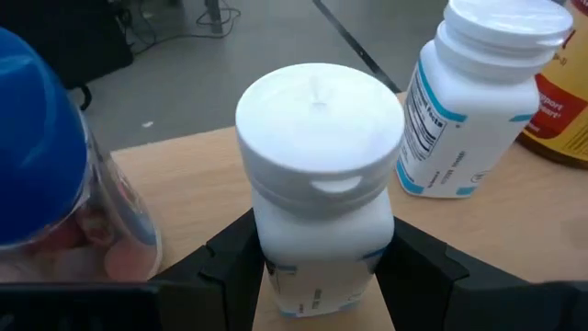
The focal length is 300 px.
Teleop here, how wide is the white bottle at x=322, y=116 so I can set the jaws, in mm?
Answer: I'd estimate 37 millimetres.
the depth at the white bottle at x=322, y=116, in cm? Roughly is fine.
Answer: Its depth is about 7 centimetres.
